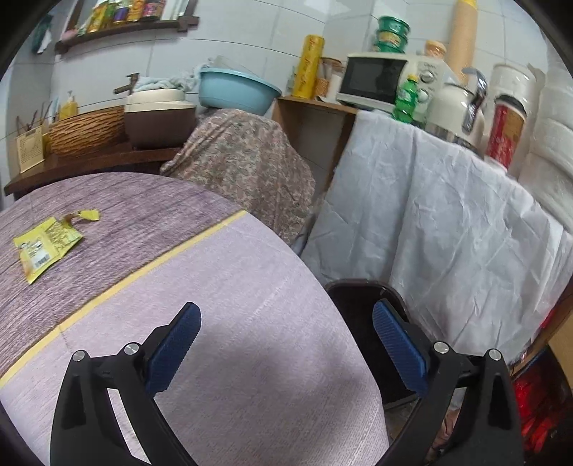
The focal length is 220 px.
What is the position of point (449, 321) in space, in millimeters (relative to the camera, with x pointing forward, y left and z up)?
(344, -339, -170)

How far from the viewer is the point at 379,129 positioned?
52.3cm

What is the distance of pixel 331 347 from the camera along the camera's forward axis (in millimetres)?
175

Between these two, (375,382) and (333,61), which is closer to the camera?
(375,382)

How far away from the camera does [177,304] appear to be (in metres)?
0.175

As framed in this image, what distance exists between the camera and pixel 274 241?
0.283m

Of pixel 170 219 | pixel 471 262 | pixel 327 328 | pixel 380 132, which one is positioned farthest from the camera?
pixel 380 132

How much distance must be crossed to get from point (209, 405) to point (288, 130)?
1.275 meters

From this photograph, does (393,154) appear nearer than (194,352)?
No

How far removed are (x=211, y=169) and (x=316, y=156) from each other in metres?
0.616

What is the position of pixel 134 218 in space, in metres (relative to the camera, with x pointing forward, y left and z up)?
(0.253, 0.214, 0.030)

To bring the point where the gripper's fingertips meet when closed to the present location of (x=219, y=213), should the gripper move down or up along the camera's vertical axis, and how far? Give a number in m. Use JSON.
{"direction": "up", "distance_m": 0.074}

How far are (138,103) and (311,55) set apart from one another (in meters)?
0.786

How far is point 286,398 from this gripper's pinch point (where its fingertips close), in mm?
81

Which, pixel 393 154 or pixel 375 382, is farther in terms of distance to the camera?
pixel 393 154

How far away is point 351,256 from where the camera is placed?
63.6 centimetres

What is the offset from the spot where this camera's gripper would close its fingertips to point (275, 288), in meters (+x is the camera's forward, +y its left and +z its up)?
(0.089, 0.012, -0.014)

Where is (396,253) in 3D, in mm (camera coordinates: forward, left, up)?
(496, -269, -33)

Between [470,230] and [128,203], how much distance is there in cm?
62.4

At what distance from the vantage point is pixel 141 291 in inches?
6.79

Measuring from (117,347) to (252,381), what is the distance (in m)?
0.114

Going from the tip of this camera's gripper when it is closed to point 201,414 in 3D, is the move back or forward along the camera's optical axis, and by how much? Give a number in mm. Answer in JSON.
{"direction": "back", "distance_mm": 24}

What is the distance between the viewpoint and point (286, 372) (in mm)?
149

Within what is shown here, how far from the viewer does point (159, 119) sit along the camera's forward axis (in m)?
0.479

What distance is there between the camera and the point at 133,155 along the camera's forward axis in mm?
506

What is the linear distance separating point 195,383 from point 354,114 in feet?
2.507

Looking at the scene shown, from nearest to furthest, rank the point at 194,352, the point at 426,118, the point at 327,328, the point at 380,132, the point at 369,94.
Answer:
the point at 194,352 → the point at 327,328 → the point at 426,118 → the point at 380,132 → the point at 369,94
